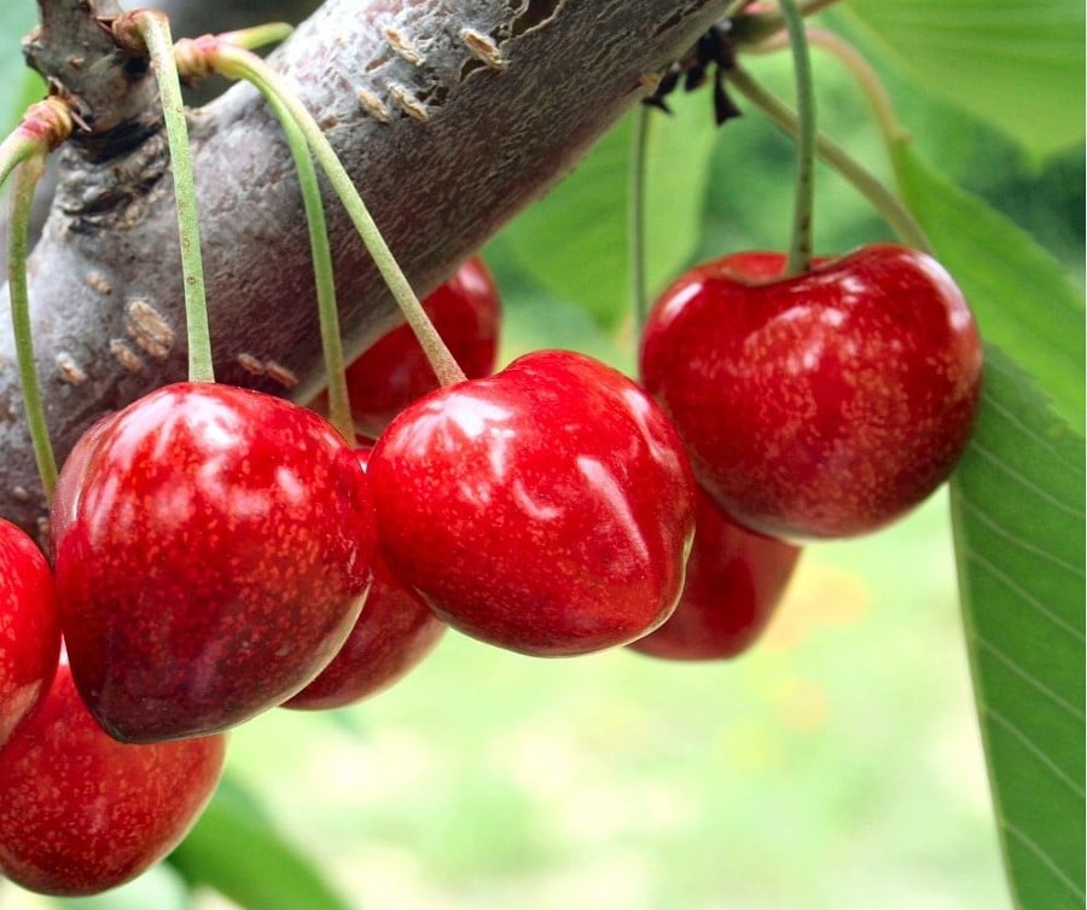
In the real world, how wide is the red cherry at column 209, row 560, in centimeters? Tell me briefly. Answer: Around 2.5cm across.
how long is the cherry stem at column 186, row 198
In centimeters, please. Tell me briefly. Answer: Probably 2.6cm.
